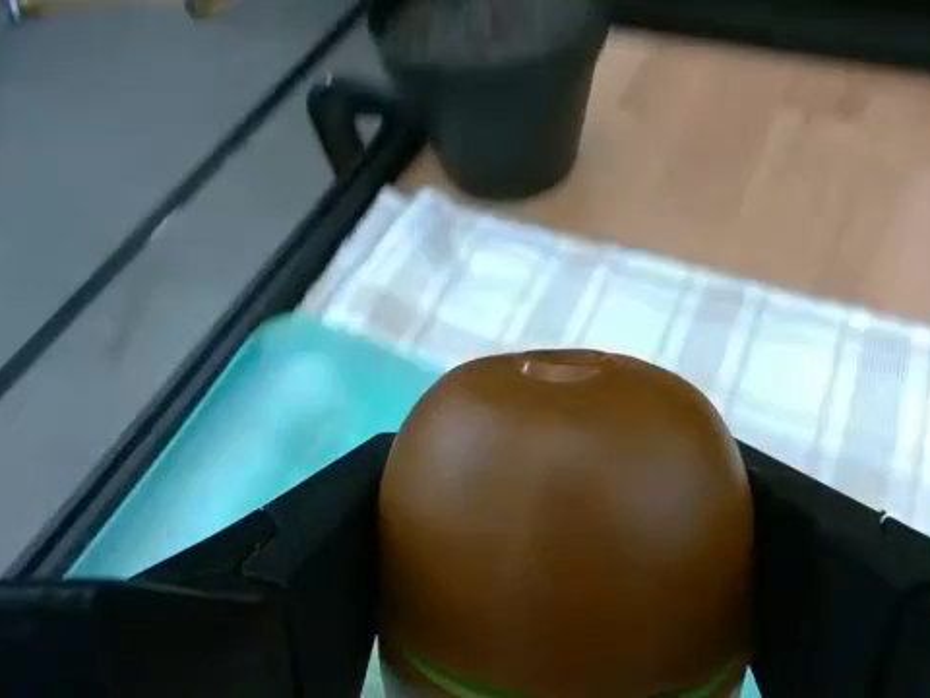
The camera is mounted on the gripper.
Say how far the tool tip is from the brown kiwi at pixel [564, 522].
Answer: 4.2 centimetres
